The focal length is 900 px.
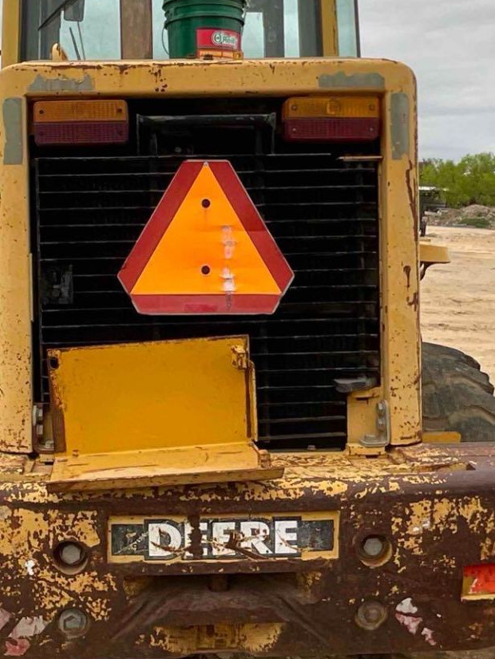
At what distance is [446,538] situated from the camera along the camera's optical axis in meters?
2.35

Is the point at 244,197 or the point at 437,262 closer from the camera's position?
the point at 244,197

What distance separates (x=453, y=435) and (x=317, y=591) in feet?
2.89

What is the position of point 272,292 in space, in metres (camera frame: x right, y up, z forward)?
(0.07, 0.11, 2.54)

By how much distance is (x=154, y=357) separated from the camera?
8.15 ft

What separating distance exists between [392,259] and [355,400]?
1.40 feet

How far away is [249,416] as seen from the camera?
249 centimetres

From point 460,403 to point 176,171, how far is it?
60.9 inches

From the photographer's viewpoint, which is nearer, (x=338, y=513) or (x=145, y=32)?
(x=338, y=513)

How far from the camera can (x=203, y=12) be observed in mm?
3093

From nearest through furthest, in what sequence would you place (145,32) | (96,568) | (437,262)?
(96,568) < (145,32) < (437,262)

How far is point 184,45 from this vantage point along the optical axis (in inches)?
123

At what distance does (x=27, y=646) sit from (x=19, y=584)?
0.56 feet

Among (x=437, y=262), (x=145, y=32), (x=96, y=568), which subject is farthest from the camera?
(x=437, y=262)

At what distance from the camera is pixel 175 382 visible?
2479mm

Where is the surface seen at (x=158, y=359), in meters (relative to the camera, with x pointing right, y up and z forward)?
(-0.25, -0.08, 2.48)

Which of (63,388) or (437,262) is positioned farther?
(437,262)

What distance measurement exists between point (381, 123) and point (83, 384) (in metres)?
1.12

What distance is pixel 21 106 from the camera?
7.87 feet

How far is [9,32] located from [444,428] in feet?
7.41

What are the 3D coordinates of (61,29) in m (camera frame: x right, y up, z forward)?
(-0.75, 1.21, 3.46)

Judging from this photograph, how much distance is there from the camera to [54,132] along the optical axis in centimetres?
242

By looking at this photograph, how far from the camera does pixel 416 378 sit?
105 inches
